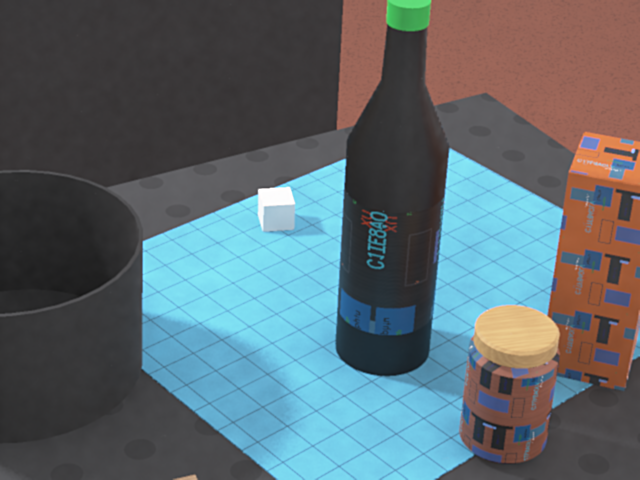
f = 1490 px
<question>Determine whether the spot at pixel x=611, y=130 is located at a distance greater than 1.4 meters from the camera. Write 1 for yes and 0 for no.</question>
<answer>1</answer>
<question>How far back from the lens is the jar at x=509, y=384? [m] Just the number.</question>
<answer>1.034</answer>
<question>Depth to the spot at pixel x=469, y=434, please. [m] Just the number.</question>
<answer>1.077</answer>
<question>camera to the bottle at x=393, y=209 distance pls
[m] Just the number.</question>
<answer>1.080</answer>
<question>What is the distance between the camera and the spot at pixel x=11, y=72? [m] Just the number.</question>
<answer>1.632</answer>
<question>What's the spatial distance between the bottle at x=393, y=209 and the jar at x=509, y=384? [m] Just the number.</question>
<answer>0.153</answer>
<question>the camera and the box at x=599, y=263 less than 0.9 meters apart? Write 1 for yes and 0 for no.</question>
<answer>0</answer>
